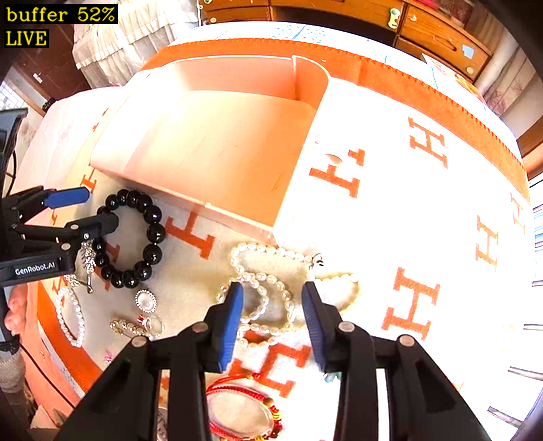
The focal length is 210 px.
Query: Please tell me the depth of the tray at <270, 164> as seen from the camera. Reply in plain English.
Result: The photo places the tray at <270, 164> at a depth of 145 mm.
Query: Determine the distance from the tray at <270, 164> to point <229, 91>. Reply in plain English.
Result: A straight line from the tray at <270, 164> to point <229, 91> would be 101 mm long.
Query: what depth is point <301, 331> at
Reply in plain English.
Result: The estimated depth of point <301, 331> from the camera is 122 mm.
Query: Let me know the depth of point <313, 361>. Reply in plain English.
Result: Point <313, 361> appears at a camera distance of 117 mm.
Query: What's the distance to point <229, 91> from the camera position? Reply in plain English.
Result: Point <229, 91> appears at a camera distance of 166 mm.
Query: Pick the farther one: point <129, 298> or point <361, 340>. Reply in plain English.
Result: Of point <129, 298> and point <361, 340>, the one sitting further away is point <129, 298>.
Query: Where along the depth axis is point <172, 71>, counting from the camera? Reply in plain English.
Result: The range from the camera to point <172, 71> is 142 mm.
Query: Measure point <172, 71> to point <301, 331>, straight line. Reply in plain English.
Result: A string stretched from point <172, 71> to point <301, 331> would measure 255 mm.
